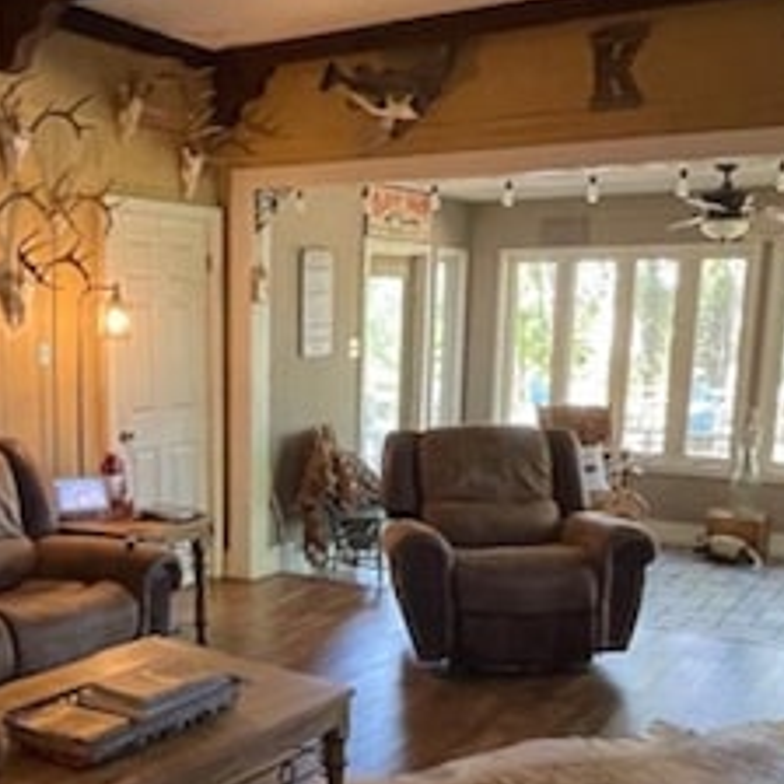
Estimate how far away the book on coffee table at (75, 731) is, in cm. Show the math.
Endpoints: (13, 712), (128, 752)
True size ≈ 27.7 cm
Size in pixels = sqrt((128 - 13)^2 + (752 - 712)^2) = 122 px
Focal length ≈ 1070 px
Distance from the camera = focal length * true size / size in pixels = 1070 * 27.7 / 122 = 242.9 cm
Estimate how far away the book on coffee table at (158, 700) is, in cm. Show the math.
Endpoints: (79, 697), (235, 697)
True size ≈ 38.4 cm
Size in pixels = 235 - 79 = 156 px
Distance from the camera = focal length * true size / size in pixels = 1070 * 38.4 / 156 = 263.4 cm
